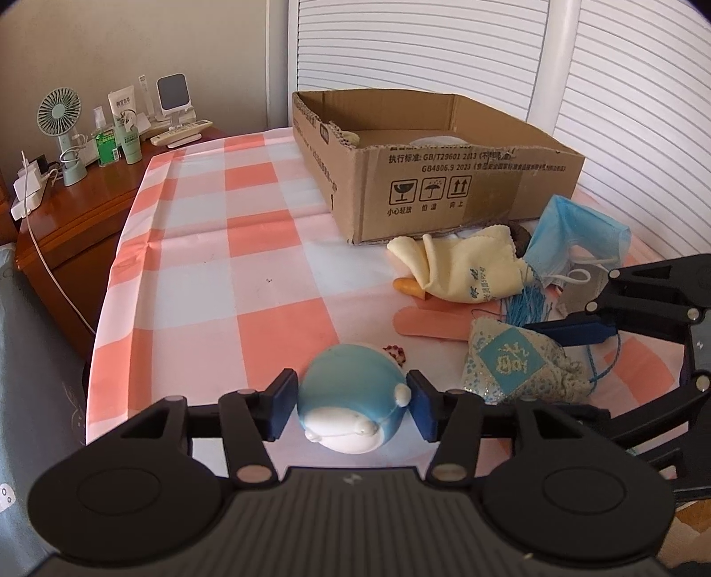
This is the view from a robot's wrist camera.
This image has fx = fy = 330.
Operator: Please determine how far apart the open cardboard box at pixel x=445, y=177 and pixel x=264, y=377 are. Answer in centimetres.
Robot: 18.1 centimetres
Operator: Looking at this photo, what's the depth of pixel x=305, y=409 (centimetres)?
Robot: 12.0 centimetres
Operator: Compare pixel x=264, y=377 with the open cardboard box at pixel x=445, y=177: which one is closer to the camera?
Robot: Pixel x=264, y=377
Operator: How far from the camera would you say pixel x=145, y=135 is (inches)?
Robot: 23.6 inches
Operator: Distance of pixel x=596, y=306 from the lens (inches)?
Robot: 5.7 inches
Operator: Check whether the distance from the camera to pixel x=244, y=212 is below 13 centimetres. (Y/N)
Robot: N
